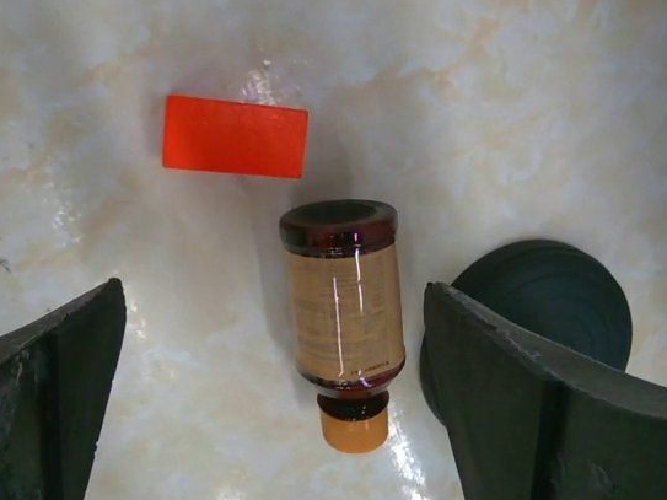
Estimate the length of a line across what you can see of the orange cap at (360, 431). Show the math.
Real size ≈ 2.7 cm
Endpoints: (322, 431), (387, 431)
Size in pixels = 387 − 322 = 65 px
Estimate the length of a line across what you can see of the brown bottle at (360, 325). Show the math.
Real size ≈ 4.0 cm
Endpoints: (296, 329), (400, 323)
Size in pixels = √((400 − 296)² + (329 − 323)²) = 104 px
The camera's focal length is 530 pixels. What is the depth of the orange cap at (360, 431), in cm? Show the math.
Depth = focal length × real size ÷ size in pixels = 530 × 2.7 ÷ 65 = 22.0 cm
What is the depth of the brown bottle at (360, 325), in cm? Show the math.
Depth = focal length × real size ÷ size in pixels = 530 × 4.0 ÷ 104 = 20.4 cm
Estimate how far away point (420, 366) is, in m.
0.256
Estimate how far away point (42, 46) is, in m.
0.190
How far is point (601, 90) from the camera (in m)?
0.247
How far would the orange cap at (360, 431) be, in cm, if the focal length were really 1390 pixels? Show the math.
Depth = focal length × real size ÷ size in pixels = 1390 × 2.7 ÷ 65 = 57.7 cm
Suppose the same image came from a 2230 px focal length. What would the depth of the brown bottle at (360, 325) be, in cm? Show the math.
Depth = focal length × real size ÷ size in pixels = 2230 × 4.0 ÷ 104 = 85.8 cm
